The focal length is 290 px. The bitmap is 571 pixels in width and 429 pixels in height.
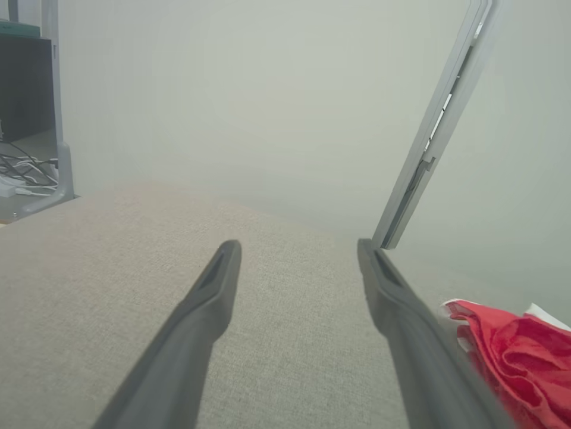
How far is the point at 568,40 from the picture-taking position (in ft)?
1.65

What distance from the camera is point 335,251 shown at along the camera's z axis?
0.42 m

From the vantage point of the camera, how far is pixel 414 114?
0.62 metres

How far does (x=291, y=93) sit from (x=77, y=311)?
0.58m

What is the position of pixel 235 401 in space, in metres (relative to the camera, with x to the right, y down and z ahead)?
(-0.034, 0.130, 0.206)

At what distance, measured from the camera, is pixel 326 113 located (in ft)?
2.19

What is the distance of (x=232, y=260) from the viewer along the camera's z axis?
9.5 cm

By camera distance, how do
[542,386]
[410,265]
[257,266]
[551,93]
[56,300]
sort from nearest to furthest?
[542,386] → [56,300] → [257,266] → [410,265] → [551,93]

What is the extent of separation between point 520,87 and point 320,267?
1.900 feet

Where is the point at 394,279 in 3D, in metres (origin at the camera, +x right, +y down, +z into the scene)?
(0.031, 0.019, 0.083)

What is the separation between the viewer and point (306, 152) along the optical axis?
2.345 ft

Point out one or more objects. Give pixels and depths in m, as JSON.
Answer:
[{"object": "red garment", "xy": [536, 363], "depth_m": 0.222}]

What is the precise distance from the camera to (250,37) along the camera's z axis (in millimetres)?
641

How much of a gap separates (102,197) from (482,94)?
0.73 m

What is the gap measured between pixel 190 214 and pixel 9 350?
251mm

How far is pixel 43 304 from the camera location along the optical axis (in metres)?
0.25

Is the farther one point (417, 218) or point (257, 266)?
point (417, 218)

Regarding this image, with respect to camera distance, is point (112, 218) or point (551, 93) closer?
point (112, 218)
